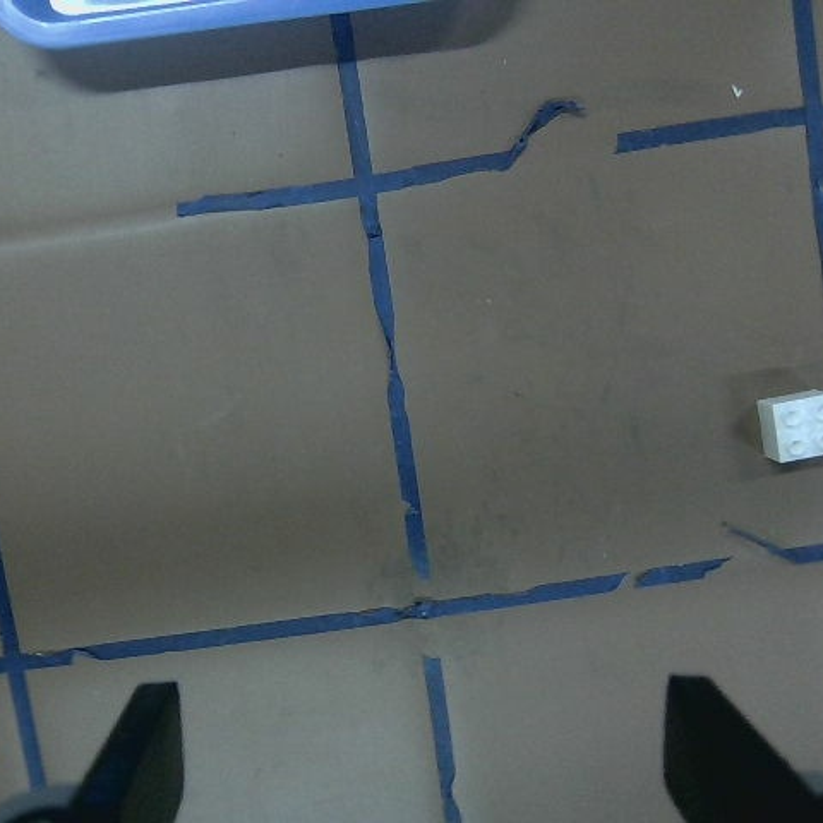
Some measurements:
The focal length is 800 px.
[INFO] the block offset left or right: Right 21 cm
[INFO] end effector to the block axial: 26 cm
